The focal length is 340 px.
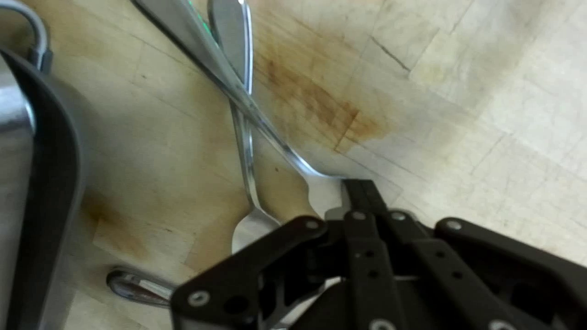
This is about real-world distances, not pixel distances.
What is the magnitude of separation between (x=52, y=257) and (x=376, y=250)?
0.156m

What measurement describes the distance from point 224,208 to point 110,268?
10.2 centimetres

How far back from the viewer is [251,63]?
161 mm

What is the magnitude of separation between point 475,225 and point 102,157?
196 mm

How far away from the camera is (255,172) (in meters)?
0.182

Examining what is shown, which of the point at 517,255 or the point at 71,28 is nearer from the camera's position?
the point at 517,255

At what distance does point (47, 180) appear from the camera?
0.145 m

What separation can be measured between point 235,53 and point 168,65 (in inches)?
1.43

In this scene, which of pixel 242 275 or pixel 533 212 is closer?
pixel 242 275

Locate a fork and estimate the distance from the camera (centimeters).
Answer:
[323, 192], 17.8 centimeters

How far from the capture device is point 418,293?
0.296 ft

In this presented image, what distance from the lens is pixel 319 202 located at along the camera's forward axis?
7.11 inches

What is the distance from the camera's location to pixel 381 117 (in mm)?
159

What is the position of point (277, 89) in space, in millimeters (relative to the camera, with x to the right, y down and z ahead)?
(-9, -38, 164)

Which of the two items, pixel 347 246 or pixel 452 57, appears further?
pixel 452 57

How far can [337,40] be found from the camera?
151 millimetres

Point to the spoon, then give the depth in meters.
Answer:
[250,229], 0.195 meters

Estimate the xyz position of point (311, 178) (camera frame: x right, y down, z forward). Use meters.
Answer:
(0.008, 0.007, 0.176)

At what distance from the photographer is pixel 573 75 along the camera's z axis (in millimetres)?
138
